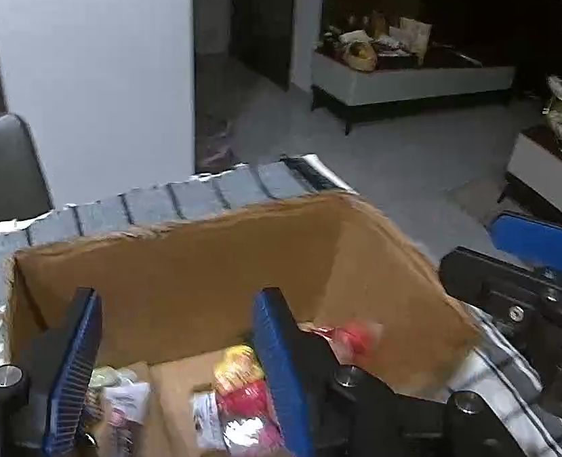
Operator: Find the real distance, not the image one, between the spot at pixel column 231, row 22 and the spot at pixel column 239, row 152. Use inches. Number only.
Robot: 68.2
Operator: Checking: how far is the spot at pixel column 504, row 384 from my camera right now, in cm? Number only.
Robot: 35.3
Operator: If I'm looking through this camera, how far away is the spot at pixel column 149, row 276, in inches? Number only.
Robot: 10.1
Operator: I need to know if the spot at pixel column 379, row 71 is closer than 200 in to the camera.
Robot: Yes.
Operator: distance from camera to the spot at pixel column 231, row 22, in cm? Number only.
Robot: 315.9
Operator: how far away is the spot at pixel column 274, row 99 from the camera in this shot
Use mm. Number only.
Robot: 2633
